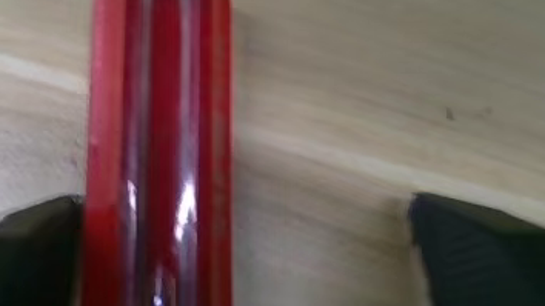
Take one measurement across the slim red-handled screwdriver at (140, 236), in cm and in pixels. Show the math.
Actual span ≈ 2.2 cm
Endpoints: (83, 236), (231, 236)
Apparent span = 231 − 83 = 148 px
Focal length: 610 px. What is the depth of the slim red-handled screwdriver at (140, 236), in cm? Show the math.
Distance from the camera = focal length × actual span ÷ apparent span = 610 × 2.2 ÷ 148 = 9.1 cm
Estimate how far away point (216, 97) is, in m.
0.094
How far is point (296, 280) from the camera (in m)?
0.103
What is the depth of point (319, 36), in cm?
11.3
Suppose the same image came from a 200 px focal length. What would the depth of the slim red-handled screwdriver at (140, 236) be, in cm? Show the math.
Distance from the camera = focal length × actual span ÷ apparent span = 200 × 2.2 ÷ 148 = 3.0 cm
